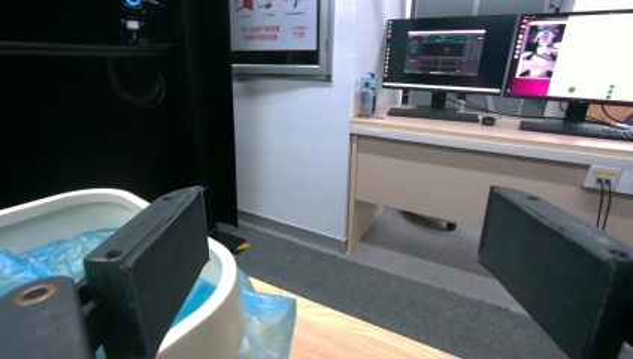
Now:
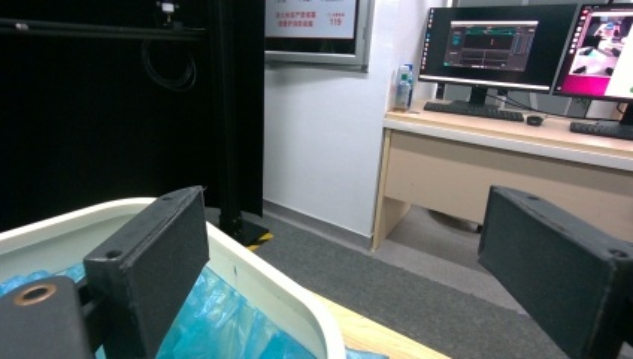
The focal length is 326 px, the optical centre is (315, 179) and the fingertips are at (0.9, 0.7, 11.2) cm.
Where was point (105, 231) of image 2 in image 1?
[65, 219]
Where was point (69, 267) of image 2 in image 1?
[31, 249]
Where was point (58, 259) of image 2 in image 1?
[21, 242]
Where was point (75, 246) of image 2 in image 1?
[35, 231]
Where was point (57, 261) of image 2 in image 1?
[19, 244]
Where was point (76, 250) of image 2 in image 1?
[37, 235]
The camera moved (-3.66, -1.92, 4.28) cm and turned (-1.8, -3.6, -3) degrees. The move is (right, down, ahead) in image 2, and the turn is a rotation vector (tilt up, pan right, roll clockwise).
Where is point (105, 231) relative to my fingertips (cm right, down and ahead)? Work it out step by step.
Match in image 1: (65, 219)
Lens distortion: small
Corrected for the turn = (65, 219) rotated by (1.8, 3.6, 3) degrees = (95, 195)
Shift in y = 195 − 231 = -36 px
Pixels from centre = 195 − 179 = 16 px
Depth = (focal length × move down − pixels from centre × move ahead) / shift = (326 × (-1.92) − 16 × 4.28) / (-36) = (-625.92 − 68.48) / (-36) = -694.4 / (-36) = 19.3 cm
Right of the camera ≈ -12.6 cm
Down from the camera ≈ 3.1 cm
From the fingertips = (right, down, depth) − fingertips = (-12.6, 3.1, 19.3) − (0.9, 0.7, 11.2) = (-13.5, 2.4, 8.1) cm
Between the fingers? no
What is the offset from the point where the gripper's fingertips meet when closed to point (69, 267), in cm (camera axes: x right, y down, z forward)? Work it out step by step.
Match in image 1: (31, 249)
Lens distortion: small
Corrected for the turn = (31, 249) rotated by (1.8, 3.6, 3) degrees = (64, 222)
Shift in y = 222 − 267 = -45 px
Pixels from centre = 222 − 179 = 43 px
Depth = (focal length × move down − pixels from centre × move ahead) / shift = (326 × (-1.92) − 43 × 4.28) / (-45) = (-625.92 − 184.04) / (-45) = -809.96 / (-45) = 18.0 cm
Right of the camera ≈ -13.8 cm
Down from the camera ≈ 4.9 cm
From the fingertips = (right, down, depth) − fingertips = (-13.8, 4.9, 18.0) − (0.9, 0.7, 11.2) = (-14.7, 4.2, 6.8) cm
Between the fingers? no
